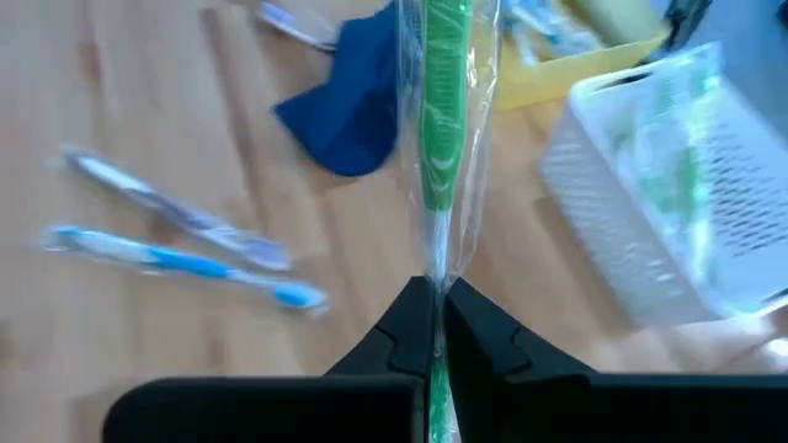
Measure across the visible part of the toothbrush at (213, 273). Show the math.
Actual size ≈ 19.9 cm
Endpoints: (47, 233), (326, 301)
Size in pixels = √((326 - 47)² + (301 - 233)²) = 287 px
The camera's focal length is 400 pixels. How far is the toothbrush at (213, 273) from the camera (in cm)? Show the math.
Depth = focal length × actual size / size in pixels = 400 × 19.9 / 287 = 27.7 cm
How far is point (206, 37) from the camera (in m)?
0.37
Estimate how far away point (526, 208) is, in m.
0.35
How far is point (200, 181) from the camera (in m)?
0.31
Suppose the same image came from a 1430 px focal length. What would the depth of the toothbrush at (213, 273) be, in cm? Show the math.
Depth = focal length × actual size / size in pixels = 1430 × 19.9 / 287 = 99.2 cm
